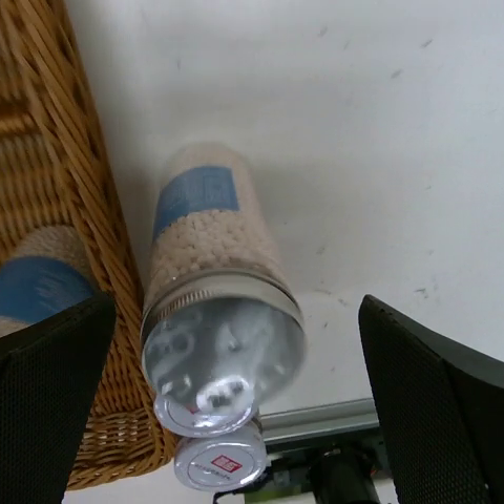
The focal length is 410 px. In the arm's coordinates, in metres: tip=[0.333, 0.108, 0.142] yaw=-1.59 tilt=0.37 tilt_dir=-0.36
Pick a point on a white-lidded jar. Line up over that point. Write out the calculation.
White-lidded jar: at (226, 462)
Spot straight below the gripper: (235, 303)
Error right in the picture ≈ -0.006 m
Error up in the picture ≈ -0.161 m
Picture right, in the arm's axes = (cos(yaw), sin(yaw)) = (cos(-1.59), sin(-1.59)) = (-0.019, -1.000)
Picture up, in the arm's axes = (-sin(yaw), cos(yaw)) = (1.000, -0.019)
Move = error right × picture right + error up × picture up = -0.006 × (-0.019, -1.000) + (-0.161) × (1.000, -0.019) = (-0.161, 0.009) m
Target = tip + move = (0.333, 0.108) + (-0.161, 0.009) = (0.172, 0.117) m
Distance to move = √((-0.161)² + 0.009²) = 0.161 m
Lined up already (within 0.02 m)? 0.161 ≥ 0.02, so no
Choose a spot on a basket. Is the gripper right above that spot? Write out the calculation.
Basket: at (12, 152)
Spot straight below the gripper: (235, 303)
Error right in the picture ≈ -0.116 m
Error up in the picture ≈ 0.023 m
Picture right, in the arm's axes = (cos(yaw), sin(yaw)) = (cos(-1.59), sin(-1.59)) = (-0.019, -1.000)
Picture up, in the arm's axes = (-sin(yaw), cos(yaw)) = (1.000, -0.019)
Move = error right × picture right + error up × picture up = -0.116 × (-0.019, -1.000) + 0.023 × (1.000, -0.019) = (0.025, 0.116) m
Target = tip + move = (0.333, 0.108) + (0.025, 0.116) = (0.358, 0.224) m
Distance to move = √(0.025² + 0.116²) = 0.119 m
Lined up (within 0.02 m)? 0.119 ≥ 0.02, so no
